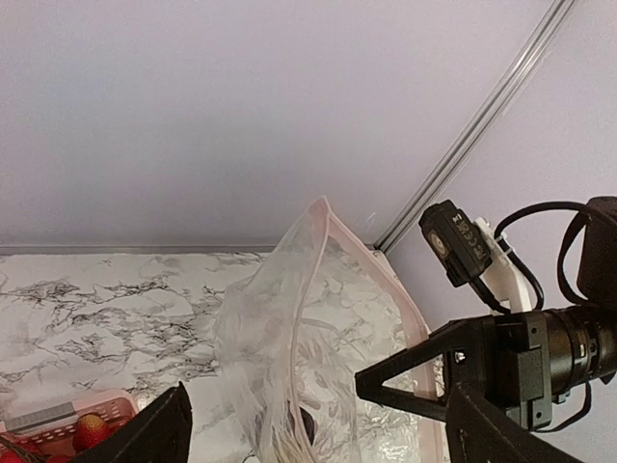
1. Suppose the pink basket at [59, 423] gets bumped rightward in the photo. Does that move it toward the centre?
yes
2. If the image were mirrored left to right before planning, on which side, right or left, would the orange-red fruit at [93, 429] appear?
right
